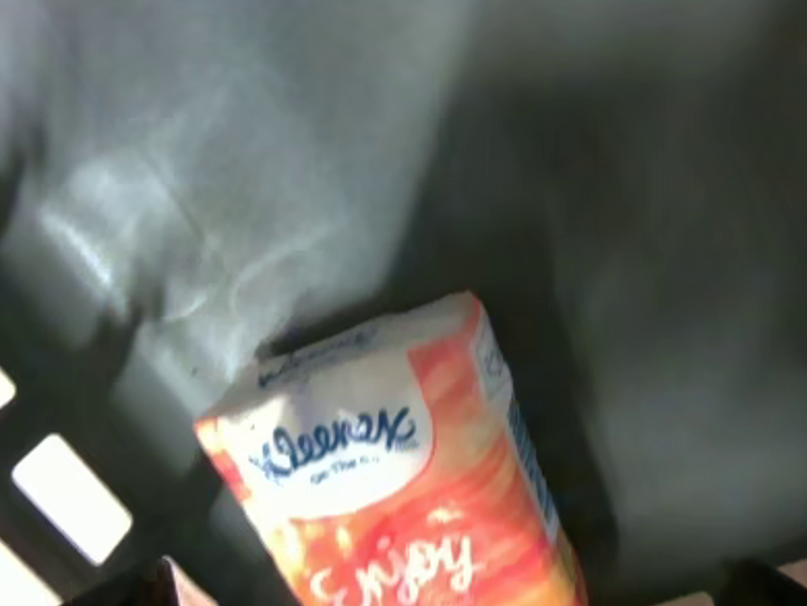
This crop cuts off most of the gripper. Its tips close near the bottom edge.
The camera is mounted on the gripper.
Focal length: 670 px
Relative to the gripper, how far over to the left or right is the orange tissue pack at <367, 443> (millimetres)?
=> It comes to 12 mm to the left.
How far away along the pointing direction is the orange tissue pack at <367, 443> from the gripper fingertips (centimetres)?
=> Approx. 2.4 cm.
